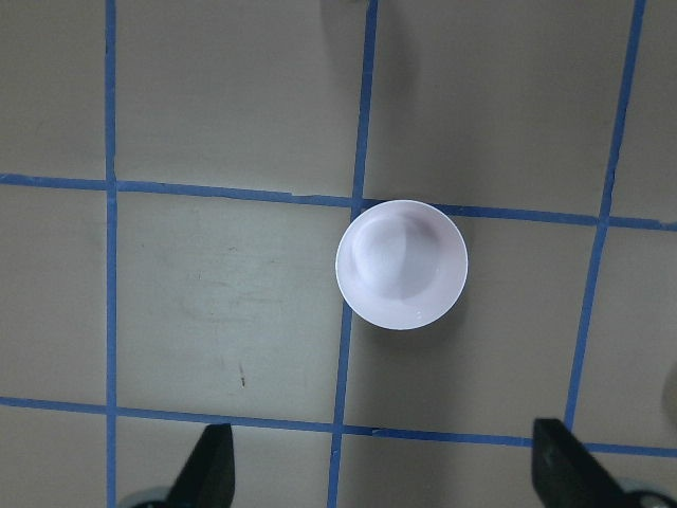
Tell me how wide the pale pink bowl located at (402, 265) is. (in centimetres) 11.8 centimetres
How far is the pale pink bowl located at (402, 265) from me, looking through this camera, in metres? 0.480 metres
